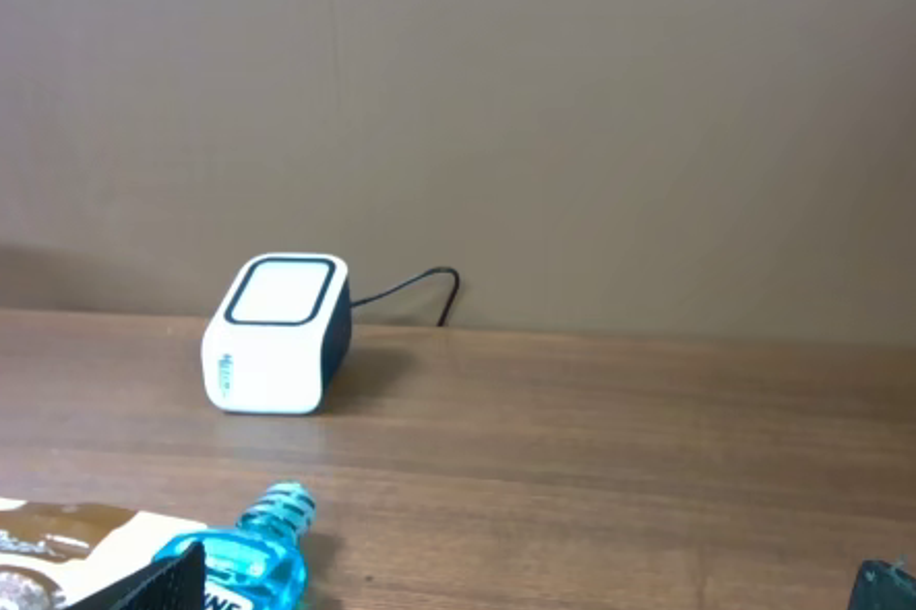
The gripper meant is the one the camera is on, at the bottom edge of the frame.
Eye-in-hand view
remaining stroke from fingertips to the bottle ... 16.6 cm
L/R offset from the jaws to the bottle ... left 12.6 cm
